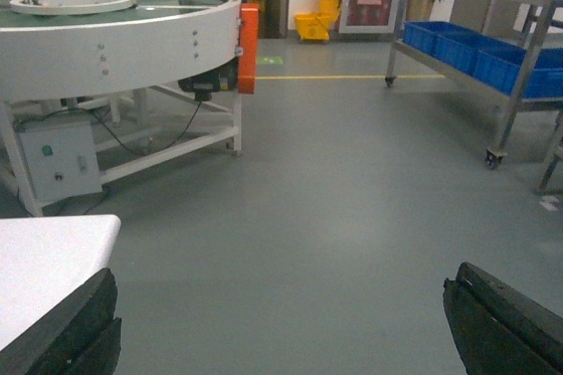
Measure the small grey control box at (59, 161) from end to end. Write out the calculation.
Actual size ≈ 33.1 cm
Opposite edges: (51, 117), (67, 196)
Size in pixels = √((67 - 51)² + (196 - 117)²) = 81 px
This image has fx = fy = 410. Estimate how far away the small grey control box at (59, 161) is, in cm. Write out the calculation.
Depth = focal length × actual size / size in pixels = 410 × 33.1 / 81 = 167.5 cm
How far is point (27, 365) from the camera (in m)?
0.070
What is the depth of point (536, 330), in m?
0.077
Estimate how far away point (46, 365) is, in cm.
7.4
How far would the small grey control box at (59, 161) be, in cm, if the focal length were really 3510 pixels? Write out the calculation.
Depth = focal length × actual size / size in pixels = 3510 × 33.1 / 81 = 1434.3 cm
